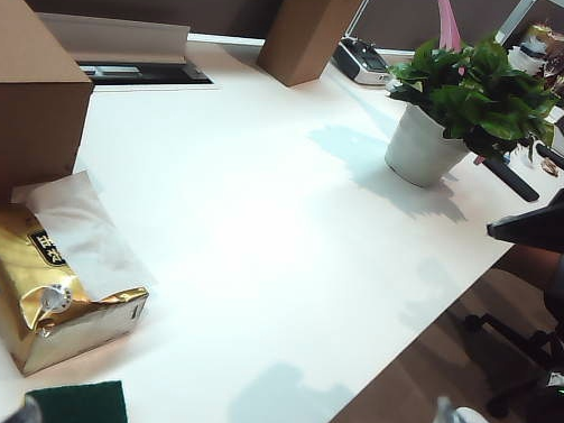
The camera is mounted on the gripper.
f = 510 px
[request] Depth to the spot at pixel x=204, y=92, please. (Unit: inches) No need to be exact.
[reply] Roughly 35in.
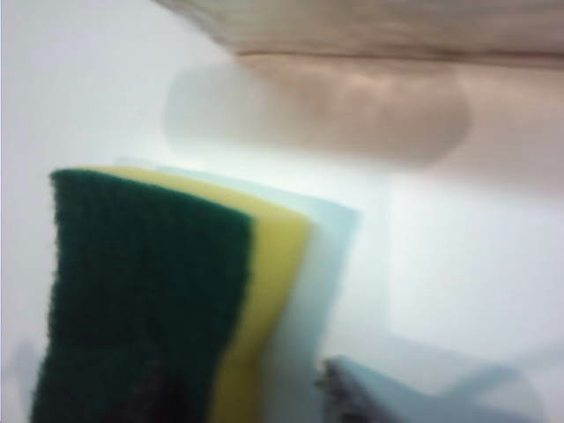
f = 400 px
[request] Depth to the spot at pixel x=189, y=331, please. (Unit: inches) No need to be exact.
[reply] Roughly 4in.
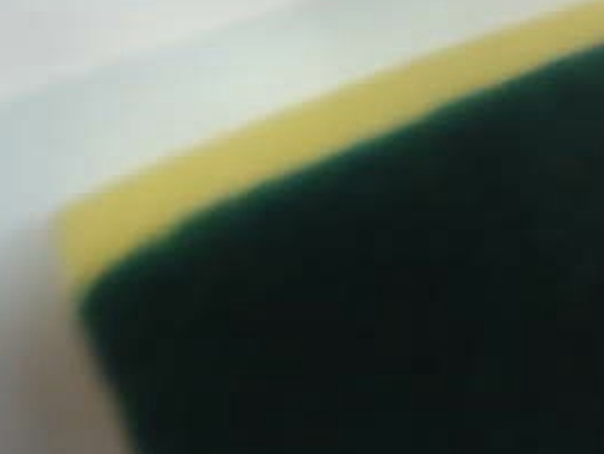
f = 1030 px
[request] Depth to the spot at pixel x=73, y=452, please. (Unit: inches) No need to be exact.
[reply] Roughly 5in.
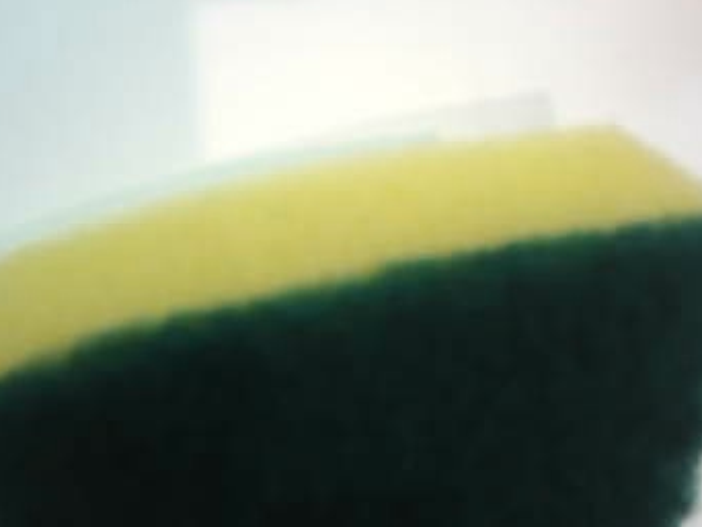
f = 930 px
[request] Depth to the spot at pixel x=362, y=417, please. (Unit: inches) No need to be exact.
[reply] Roughly 3in.
